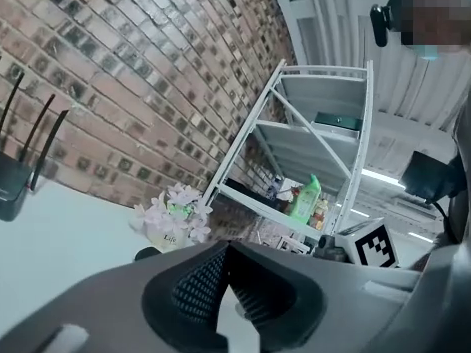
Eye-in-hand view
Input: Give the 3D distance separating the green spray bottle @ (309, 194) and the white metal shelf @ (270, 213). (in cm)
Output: 20.3 centimetres
